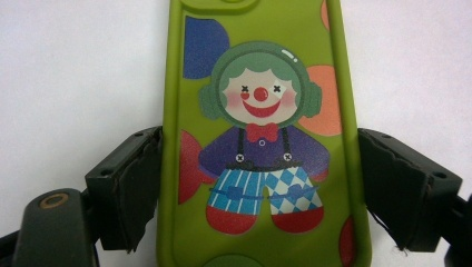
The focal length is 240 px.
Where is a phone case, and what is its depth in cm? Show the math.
Pixel: (263, 206)
Edge pixels: (164, 133), (356, 133)
Span in the image = 356 - 164 = 192 px
Actual span ≈ 6.8 cm
Distance = focal length · actual span / span in the image = 240 · 6.8 / 192 = 8.5 cm
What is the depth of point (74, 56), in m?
0.116
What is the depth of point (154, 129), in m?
0.084
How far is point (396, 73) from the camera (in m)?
0.110
